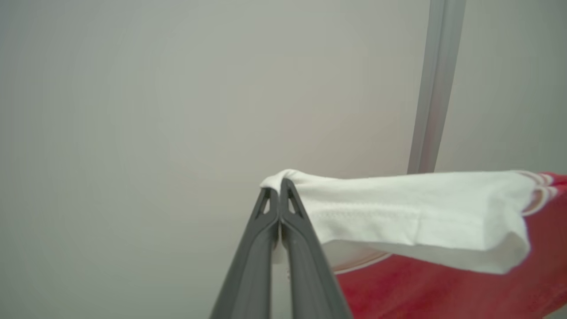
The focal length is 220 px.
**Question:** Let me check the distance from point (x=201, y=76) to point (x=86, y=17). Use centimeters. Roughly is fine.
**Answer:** 13cm

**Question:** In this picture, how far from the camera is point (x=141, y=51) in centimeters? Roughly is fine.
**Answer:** 26cm

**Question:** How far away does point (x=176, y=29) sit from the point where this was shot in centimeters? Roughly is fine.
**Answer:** 26cm

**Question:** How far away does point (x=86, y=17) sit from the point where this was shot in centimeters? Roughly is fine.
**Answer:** 23cm

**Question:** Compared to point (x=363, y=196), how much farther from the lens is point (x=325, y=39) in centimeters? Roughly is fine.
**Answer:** 18cm

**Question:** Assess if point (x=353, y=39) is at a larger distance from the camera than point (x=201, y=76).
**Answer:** yes

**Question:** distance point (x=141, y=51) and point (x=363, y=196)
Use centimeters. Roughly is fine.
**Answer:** 30cm

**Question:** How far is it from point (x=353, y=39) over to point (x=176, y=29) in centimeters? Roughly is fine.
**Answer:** 25cm

